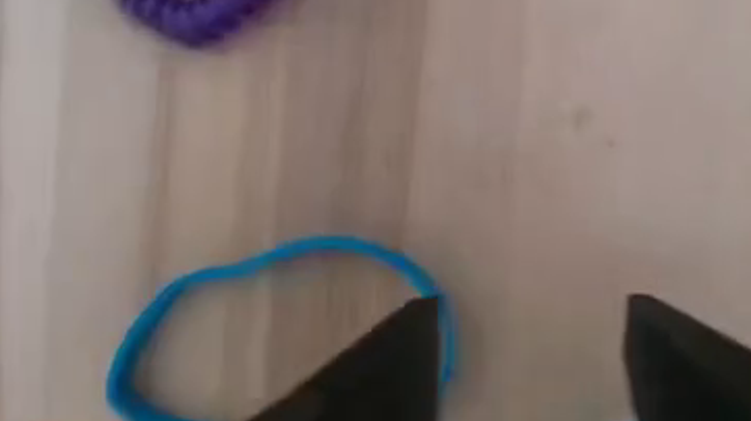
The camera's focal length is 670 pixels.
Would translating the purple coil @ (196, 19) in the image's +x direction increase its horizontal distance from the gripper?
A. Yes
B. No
B. No
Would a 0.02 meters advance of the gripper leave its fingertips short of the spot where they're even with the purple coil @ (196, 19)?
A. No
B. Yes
B. Yes
